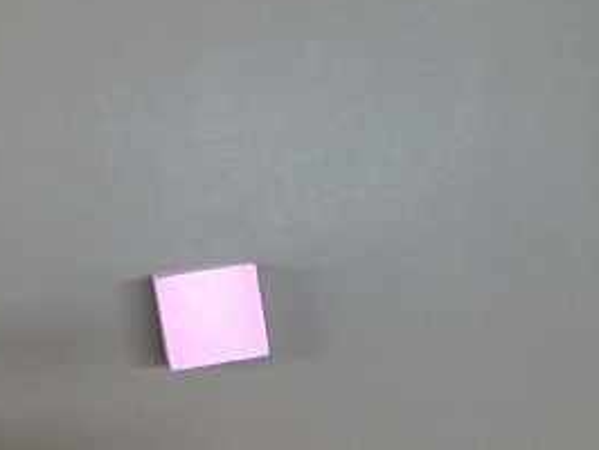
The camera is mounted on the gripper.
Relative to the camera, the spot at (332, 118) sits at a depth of 61.5 cm.
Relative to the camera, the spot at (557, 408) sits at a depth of 64.4 cm.
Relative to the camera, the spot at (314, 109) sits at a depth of 61.3 cm.
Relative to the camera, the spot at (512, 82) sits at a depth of 63.9 cm.
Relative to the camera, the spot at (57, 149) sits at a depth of 57.9 cm.
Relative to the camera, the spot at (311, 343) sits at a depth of 61.1 cm.
